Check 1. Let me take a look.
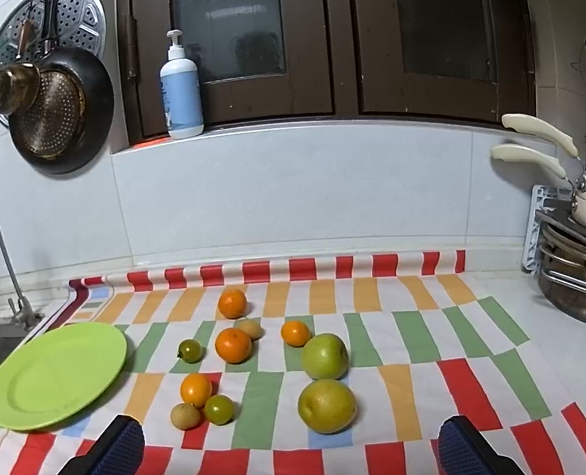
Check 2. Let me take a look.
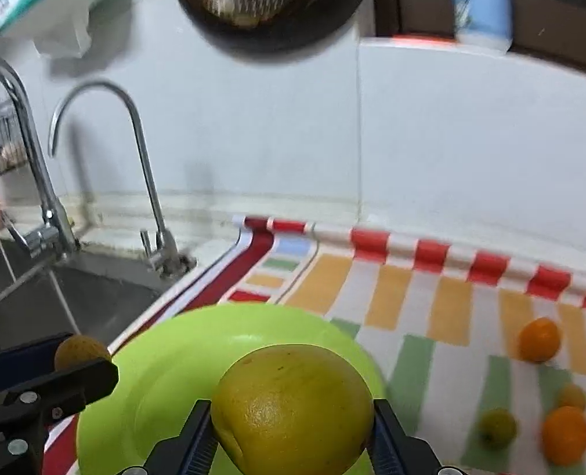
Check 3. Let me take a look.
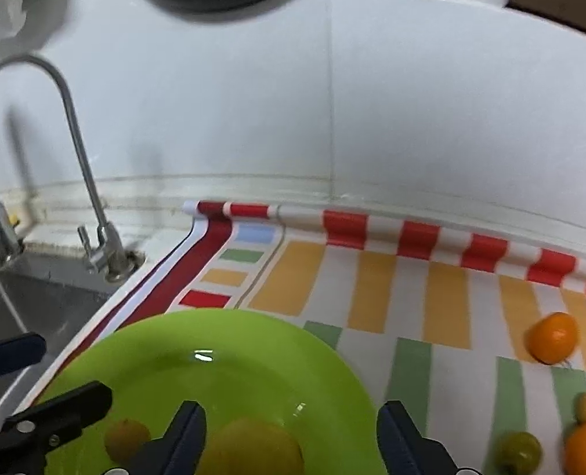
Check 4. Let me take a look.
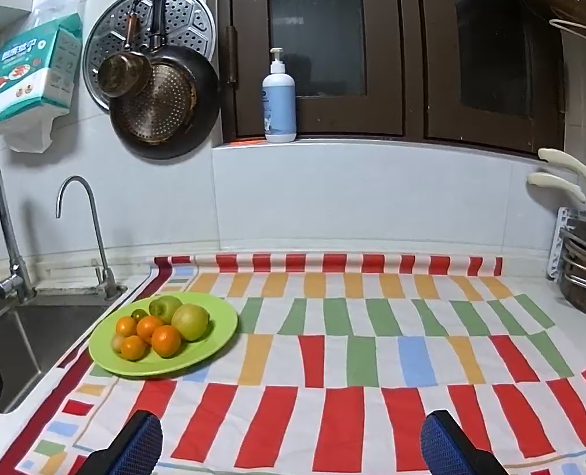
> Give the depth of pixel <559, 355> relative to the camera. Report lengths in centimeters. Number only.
38.1
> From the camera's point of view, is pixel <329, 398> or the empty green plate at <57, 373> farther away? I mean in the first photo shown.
empty green plate at <57, 373>
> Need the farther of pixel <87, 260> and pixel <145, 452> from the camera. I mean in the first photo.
pixel <87, 260>
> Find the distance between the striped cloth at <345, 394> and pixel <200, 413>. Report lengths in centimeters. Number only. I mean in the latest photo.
15.8
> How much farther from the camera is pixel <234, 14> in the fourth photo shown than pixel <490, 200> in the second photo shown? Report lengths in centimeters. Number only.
30.0
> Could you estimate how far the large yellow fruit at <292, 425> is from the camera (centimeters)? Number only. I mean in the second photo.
8.0
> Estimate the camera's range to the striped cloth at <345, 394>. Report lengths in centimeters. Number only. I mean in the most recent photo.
35.8
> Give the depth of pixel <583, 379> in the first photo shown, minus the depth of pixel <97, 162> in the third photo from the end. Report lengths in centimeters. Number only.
-26.0
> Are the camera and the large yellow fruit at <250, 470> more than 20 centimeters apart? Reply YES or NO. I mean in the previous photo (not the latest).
NO
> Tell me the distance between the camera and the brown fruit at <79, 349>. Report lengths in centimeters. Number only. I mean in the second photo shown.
14.0
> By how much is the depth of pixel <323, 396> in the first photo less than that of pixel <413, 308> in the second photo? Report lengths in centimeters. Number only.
5.1
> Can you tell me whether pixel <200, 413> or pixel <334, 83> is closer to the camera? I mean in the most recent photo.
pixel <200, 413>
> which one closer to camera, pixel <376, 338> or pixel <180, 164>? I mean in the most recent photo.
pixel <376, 338>
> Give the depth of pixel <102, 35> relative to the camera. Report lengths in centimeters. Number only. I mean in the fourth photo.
58.6
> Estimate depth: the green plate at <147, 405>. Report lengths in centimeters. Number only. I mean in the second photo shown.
23.2
